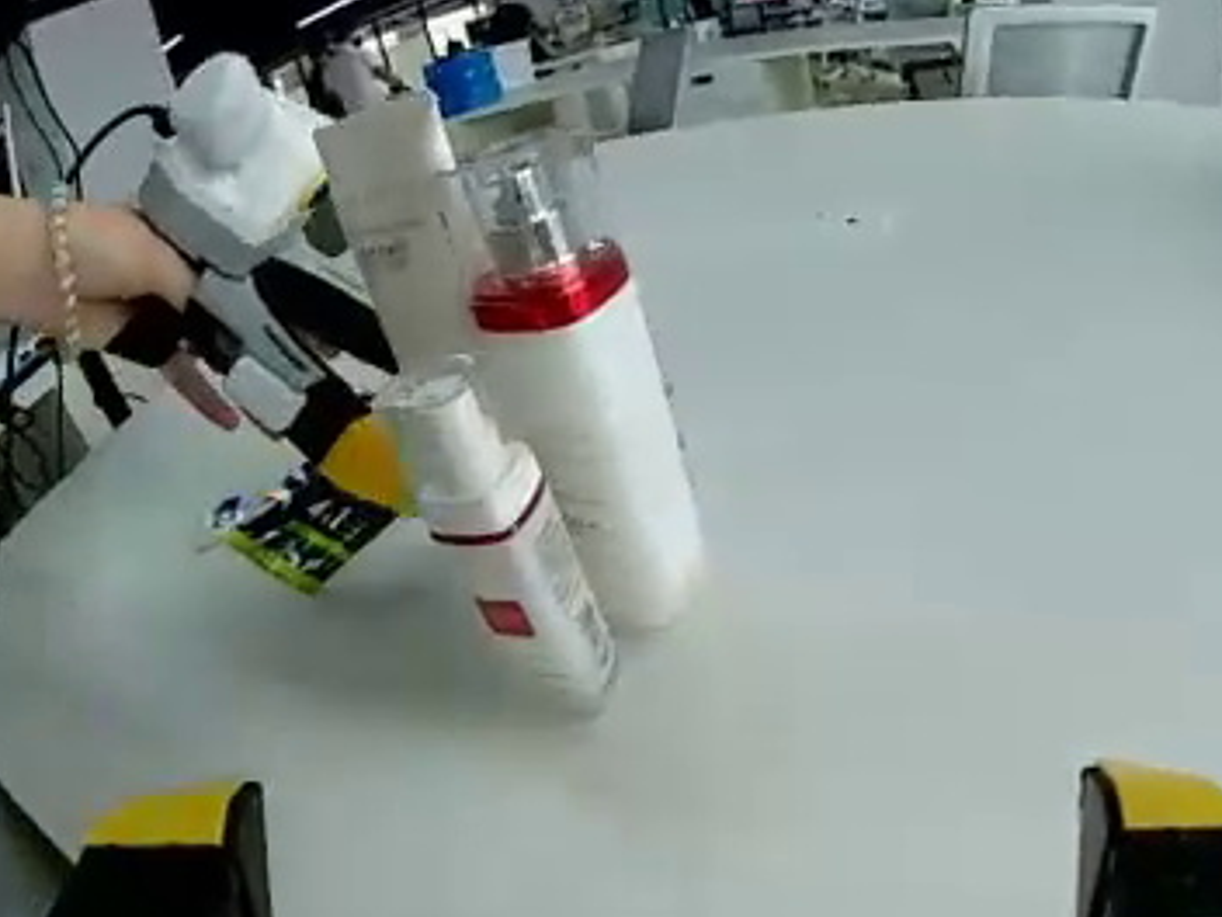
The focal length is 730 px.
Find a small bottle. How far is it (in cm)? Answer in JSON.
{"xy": [487, 512], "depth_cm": 17.7}
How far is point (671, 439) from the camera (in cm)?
22.9
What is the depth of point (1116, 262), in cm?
40.5
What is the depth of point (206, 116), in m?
0.21
